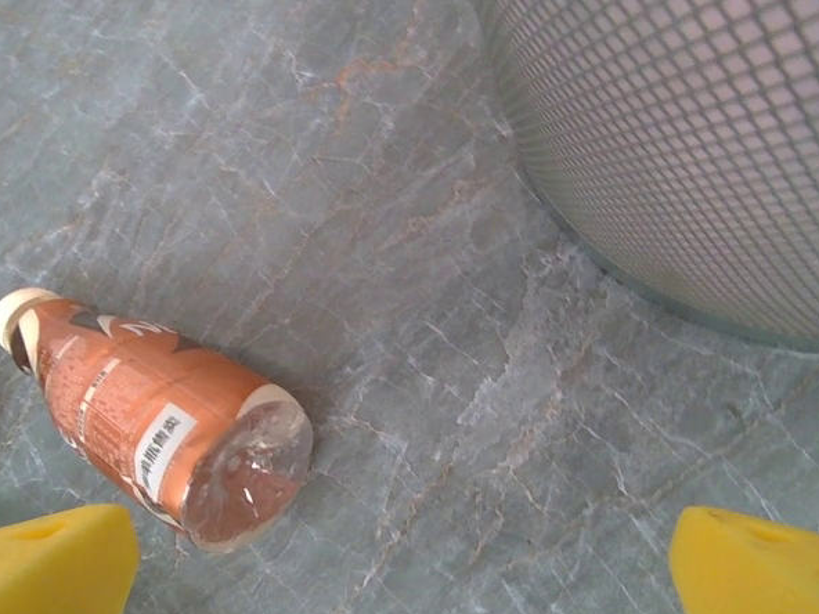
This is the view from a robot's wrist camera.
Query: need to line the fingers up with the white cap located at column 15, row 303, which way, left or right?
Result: left
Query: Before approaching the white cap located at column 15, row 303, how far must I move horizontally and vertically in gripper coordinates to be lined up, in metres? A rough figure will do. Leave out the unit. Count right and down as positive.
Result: (-0.17, 0.02)
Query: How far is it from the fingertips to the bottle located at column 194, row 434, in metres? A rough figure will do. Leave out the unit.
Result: 0.09
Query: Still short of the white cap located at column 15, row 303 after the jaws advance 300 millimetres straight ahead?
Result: No
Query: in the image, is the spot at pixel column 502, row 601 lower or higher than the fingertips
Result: Lower
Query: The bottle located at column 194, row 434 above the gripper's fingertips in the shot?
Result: Yes
